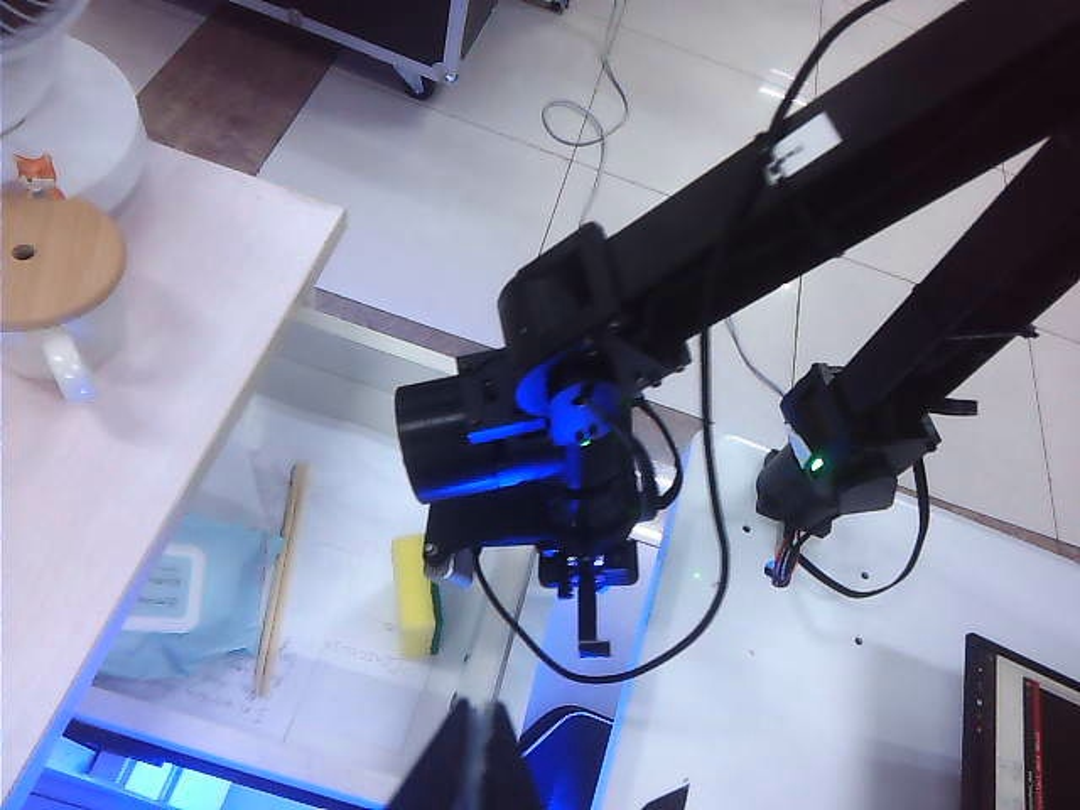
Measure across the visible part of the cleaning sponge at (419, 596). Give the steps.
Actual size ~ 2.8 cm
Edge pixels: (396, 598), (437, 595)
Size in pixels = sqrt((437 - 396)**2 + (598 - 595)**2) = 41 px
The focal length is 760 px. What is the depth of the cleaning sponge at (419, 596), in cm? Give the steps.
Depth = focal length * actual size / size in pixels = 760 * 2.8 / 41 = 51.9 cm
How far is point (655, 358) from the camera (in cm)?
30.3
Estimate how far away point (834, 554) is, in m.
0.563
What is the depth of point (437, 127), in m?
1.794
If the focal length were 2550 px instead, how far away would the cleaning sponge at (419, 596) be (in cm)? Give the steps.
Depth = focal length * actual size / size in pixels = 2550 * 2.8 / 41 = 174.1 cm
